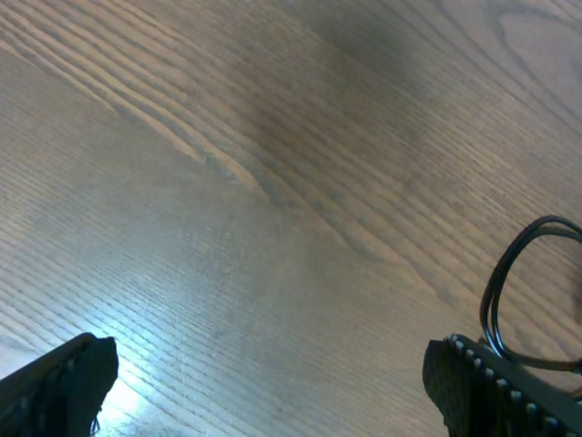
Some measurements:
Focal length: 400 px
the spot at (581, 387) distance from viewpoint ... 35.4 cm
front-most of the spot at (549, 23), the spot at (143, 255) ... The spot at (143, 255)
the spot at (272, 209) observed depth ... 31.3 cm
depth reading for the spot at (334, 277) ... 31.9 cm
